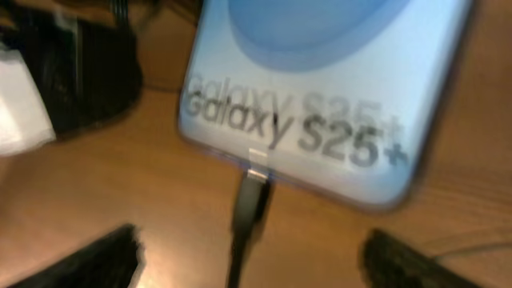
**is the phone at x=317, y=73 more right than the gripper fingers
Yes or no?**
yes

